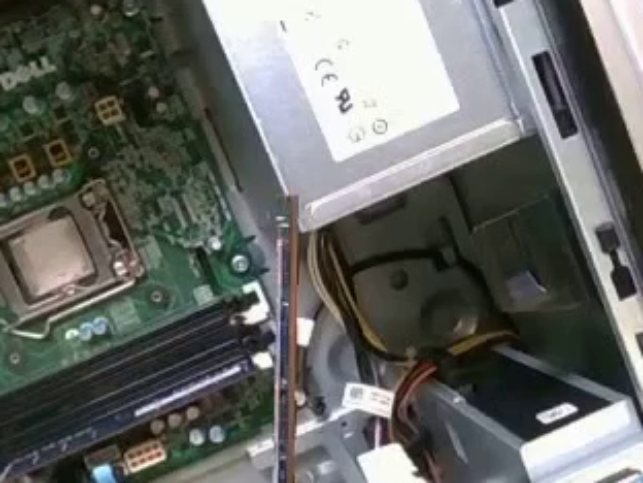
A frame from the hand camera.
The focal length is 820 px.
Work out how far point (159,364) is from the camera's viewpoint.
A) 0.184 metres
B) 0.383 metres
B) 0.383 metres
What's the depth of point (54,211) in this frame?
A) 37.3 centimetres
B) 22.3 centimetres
A) 37.3 centimetres
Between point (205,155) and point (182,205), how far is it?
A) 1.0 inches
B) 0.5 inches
A) 1.0 inches
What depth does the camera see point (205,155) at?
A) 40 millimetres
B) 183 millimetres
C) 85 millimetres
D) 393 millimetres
D) 393 millimetres
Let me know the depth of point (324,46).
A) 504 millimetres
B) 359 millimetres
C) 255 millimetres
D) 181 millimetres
C) 255 millimetres
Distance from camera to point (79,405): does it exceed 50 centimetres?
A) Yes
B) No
B) No
